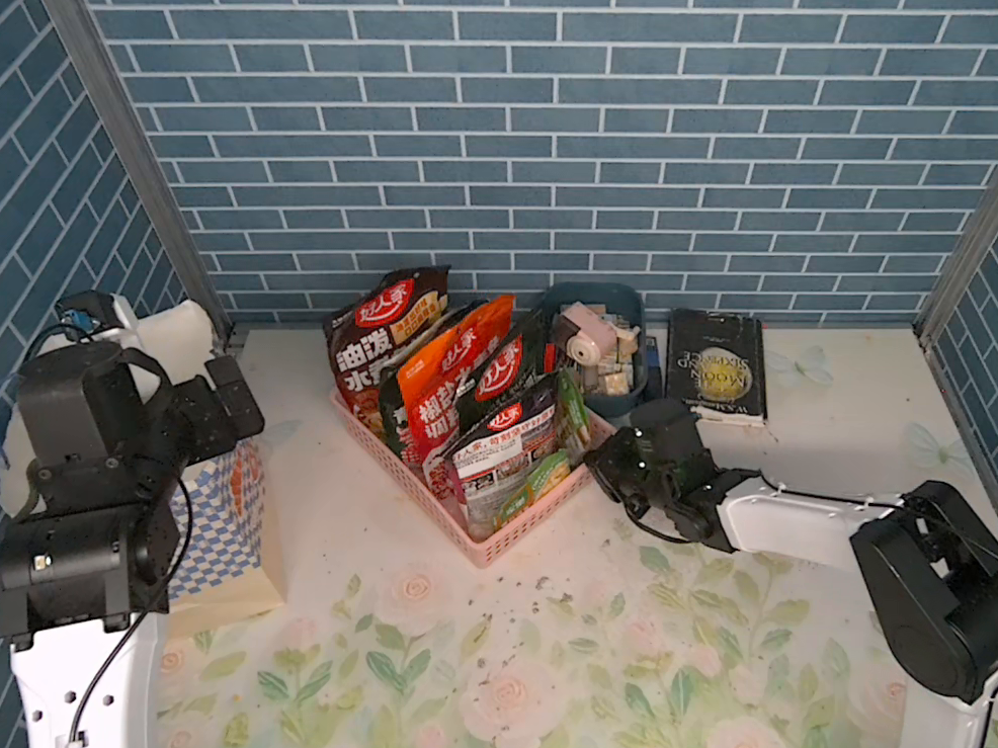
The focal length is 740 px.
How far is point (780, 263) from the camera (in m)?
1.185
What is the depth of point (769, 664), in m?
0.886
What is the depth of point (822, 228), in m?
1.130
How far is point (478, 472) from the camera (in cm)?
88.4
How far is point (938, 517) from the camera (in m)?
0.541
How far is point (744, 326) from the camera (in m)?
1.226
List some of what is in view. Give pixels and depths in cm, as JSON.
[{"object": "pink tape roll", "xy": [594, 340], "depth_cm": 111.3}, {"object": "black moon book", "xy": [715, 359], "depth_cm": 117.1}]
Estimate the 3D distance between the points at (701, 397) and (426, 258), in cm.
47.8
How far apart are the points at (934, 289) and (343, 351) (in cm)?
94.4
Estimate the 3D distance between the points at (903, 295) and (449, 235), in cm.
75.2
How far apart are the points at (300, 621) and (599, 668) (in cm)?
37.0
